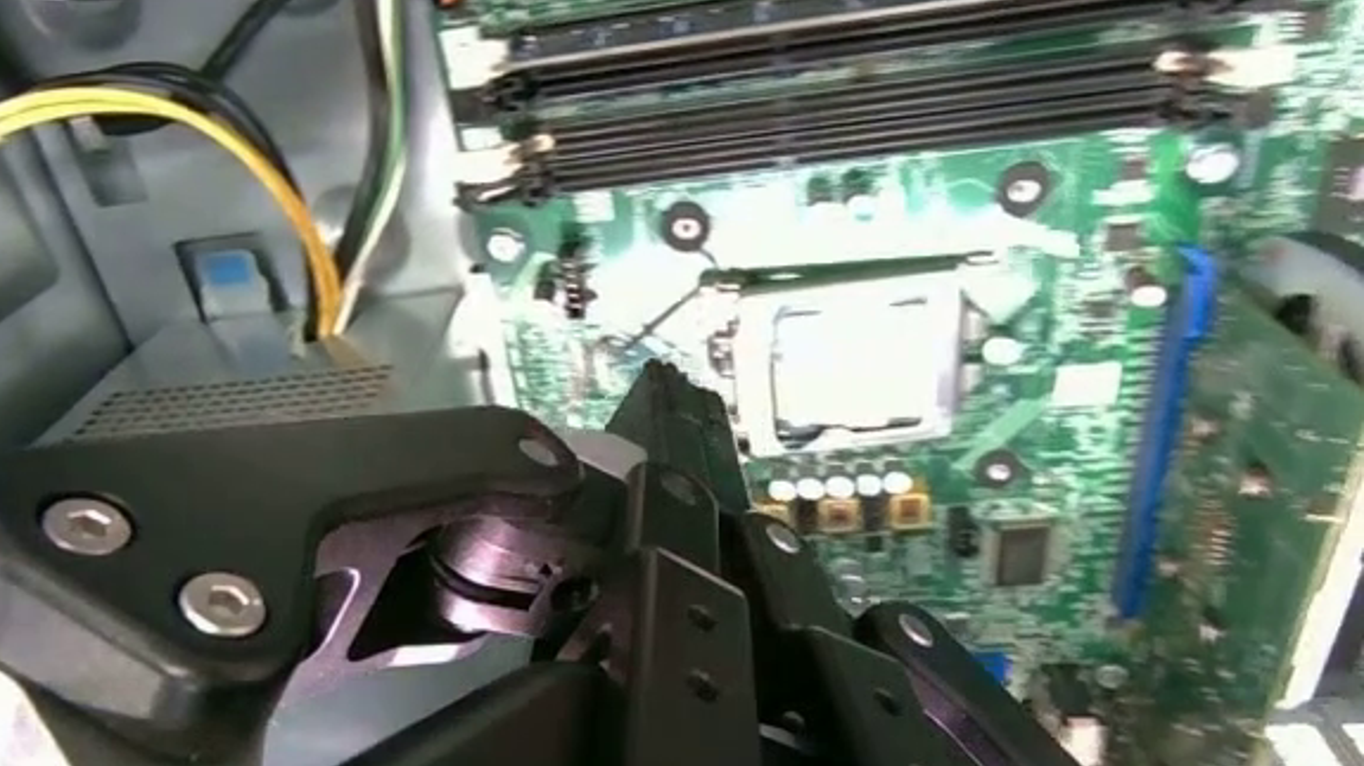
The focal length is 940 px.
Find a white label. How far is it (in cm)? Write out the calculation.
Pixel: (1082, 385)
Endpoints: (1056, 384), (1118, 384)
Size in pixels = 1118 - 1056 = 62 px
True size ~ 1.5 cm
Distance = focal length * true size / size in pixels = 940 * 1.5 / 62 = 22.7 cm
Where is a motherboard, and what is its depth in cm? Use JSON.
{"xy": [940, 188], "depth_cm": 21.1}
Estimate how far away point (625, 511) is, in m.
0.115
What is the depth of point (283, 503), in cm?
8.5
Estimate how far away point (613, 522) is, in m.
0.118
